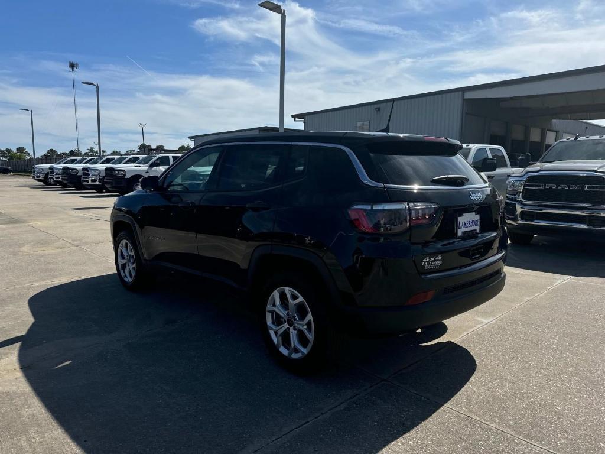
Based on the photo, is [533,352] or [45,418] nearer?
[45,418]

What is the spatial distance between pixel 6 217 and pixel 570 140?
45.0 ft

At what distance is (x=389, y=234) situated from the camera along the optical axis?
290 centimetres

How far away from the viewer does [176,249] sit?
454 cm

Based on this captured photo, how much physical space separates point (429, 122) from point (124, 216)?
59.9 ft

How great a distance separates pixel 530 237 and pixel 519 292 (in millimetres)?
3552

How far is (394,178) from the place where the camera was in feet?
10.2

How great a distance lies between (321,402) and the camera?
3012mm

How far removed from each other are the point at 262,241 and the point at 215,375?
1.03m

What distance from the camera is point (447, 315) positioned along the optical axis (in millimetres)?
3156

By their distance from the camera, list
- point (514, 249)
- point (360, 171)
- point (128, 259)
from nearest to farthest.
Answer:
point (360, 171) < point (128, 259) < point (514, 249)

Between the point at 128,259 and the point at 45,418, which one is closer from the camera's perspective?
the point at 45,418

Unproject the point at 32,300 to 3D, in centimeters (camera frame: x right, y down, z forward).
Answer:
(-300, 81, 514)

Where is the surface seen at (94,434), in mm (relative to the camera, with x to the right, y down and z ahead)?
(-1193, 1189, 2646)

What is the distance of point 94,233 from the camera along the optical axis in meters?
9.66

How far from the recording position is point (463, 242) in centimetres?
329

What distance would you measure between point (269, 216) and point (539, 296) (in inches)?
141

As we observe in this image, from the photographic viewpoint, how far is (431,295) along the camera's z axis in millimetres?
3053

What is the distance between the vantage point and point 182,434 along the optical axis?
2.65 m

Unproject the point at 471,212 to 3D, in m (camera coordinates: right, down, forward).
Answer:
(1.24, -0.11, 3.40)

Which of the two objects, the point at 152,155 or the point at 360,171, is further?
the point at 152,155

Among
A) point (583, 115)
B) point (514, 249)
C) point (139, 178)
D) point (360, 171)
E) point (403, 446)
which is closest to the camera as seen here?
point (403, 446)

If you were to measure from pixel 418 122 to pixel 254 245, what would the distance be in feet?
64.2
